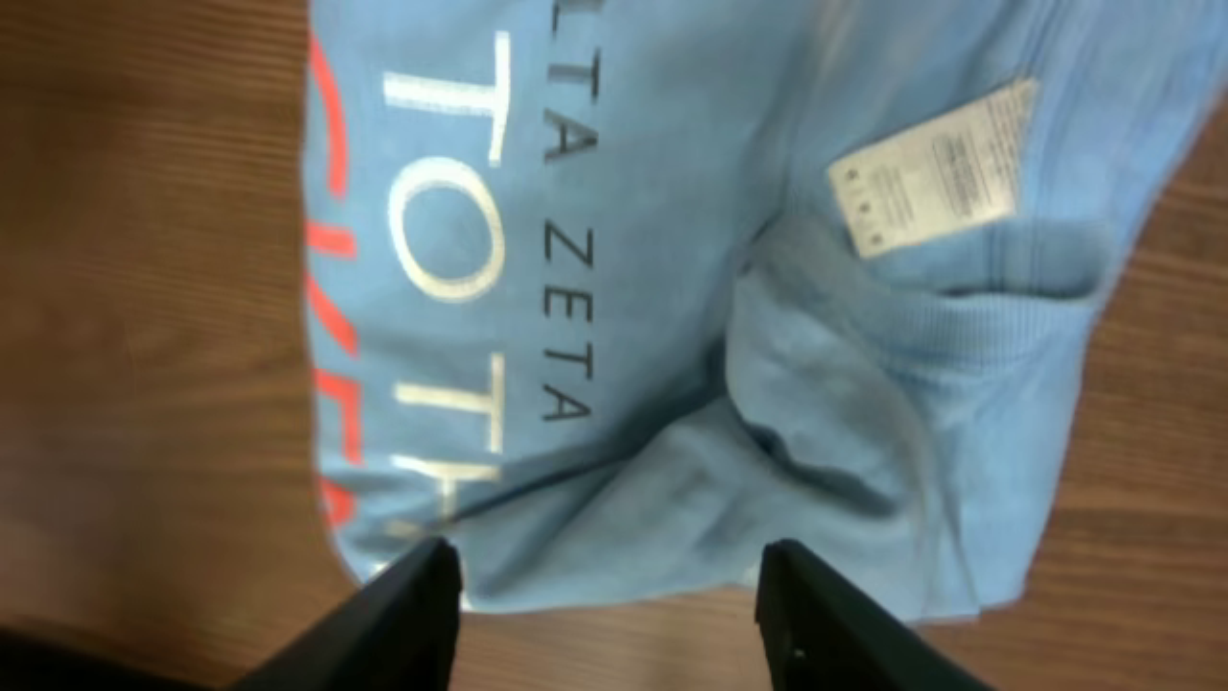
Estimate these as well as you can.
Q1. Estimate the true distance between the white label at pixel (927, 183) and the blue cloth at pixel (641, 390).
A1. 8.9 centimeters

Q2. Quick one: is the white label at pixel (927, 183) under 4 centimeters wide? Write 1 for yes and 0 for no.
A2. 1

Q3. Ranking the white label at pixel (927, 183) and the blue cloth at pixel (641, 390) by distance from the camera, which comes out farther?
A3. the blue cloth

